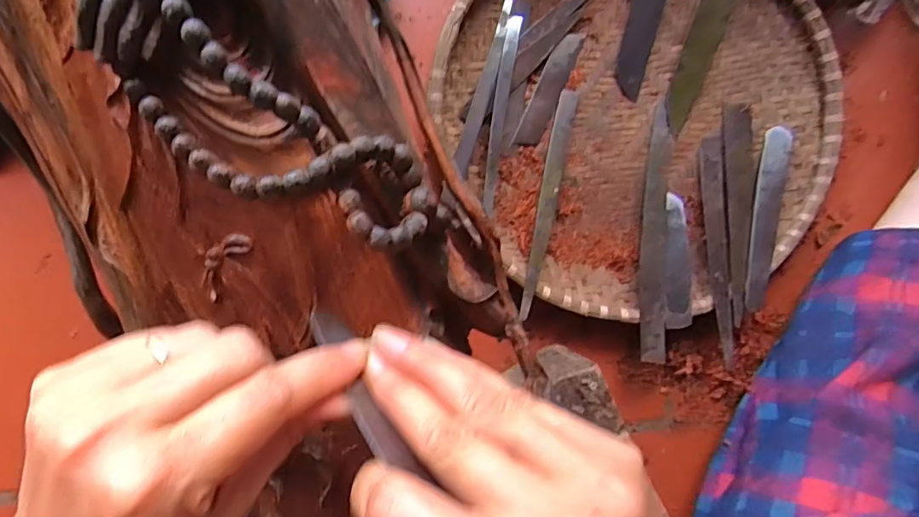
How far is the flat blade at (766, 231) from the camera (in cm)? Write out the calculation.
Endpoints: (781, 126), (749, 313)
True span ≈ 16.0 cm
Apparent span = √((781 - 749)² + (313 - 126)²) = 190 px
Focal length ≈ 520 px
Distance = focal length · true span / apparent span = 520 · 16.0 / 190 = 43.8 cm
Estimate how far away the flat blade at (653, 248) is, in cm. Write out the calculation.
Endpoints: (658, 102), (650, 362)
True span ≈ 21.8 cm
Apparent span = √((658 - 650)² + (362 - 102)²) = 260 px
Distance = focal length · true span / apparent span = 520 · 21.8 / 260 = 43.6 cm
